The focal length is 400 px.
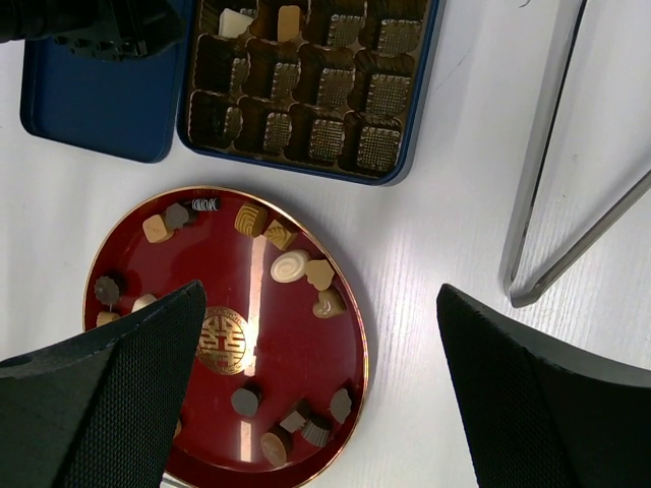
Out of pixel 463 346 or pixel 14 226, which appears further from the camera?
pixel 14 226

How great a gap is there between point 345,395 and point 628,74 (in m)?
0.33

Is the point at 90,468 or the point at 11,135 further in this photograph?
the point at 11,135

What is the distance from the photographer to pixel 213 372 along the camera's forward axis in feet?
1.30

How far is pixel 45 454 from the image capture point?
0.216 ft

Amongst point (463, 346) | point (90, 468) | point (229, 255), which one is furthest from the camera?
point (229, 255)

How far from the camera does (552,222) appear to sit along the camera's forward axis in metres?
0.30

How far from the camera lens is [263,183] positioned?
36.2cm

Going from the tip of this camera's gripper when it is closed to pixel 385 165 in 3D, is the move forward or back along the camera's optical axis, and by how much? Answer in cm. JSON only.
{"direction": "forward", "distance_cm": 17.6}

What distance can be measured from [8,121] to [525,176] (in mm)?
533

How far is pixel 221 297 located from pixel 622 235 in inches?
13.25

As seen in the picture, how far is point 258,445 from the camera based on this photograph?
393 millimetres

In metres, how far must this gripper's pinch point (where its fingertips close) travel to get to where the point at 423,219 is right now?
0.20

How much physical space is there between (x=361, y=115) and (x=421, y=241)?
0.369ft

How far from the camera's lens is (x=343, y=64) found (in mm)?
315

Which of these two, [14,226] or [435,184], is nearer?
[435,184]

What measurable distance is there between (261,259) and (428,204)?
0.16 m

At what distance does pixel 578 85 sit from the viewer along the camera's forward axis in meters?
0.28

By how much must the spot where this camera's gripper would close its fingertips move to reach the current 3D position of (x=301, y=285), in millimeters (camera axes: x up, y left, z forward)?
(-19, 20, 209)

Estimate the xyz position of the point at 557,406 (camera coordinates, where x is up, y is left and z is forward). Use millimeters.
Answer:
(-30, -42, 72)

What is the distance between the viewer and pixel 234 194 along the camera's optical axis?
35.2 cm

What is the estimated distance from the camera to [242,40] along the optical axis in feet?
0.99

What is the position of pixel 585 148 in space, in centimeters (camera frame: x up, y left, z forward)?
(6.9, -18.8, 28.6)

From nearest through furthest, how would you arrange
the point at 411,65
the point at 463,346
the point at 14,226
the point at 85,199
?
the point at 463,346 → the point at 411,65 → the point at 85,199 → the point at 14,226

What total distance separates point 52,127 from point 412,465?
1.635 ft

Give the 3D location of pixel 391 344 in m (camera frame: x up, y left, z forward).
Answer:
(-0.087, -0.056, 0.346)

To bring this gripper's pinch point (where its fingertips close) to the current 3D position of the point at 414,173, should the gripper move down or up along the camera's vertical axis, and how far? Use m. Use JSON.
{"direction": "up", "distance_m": 0.075}
